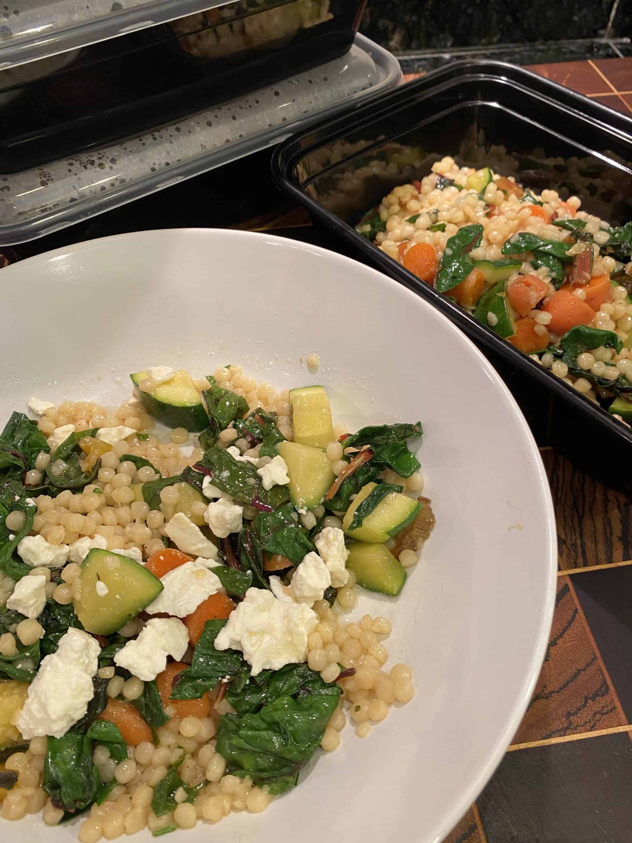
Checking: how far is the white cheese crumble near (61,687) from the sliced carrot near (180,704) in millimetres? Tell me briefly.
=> About 39 millimetres, straight-line.
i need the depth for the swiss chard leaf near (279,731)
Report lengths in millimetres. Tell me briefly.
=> About 244 millimetres.
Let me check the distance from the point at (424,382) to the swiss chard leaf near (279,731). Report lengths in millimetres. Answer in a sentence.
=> I'd say 137 millimetres.
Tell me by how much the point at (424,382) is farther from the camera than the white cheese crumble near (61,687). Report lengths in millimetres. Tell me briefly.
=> Just about 60 millimetres.
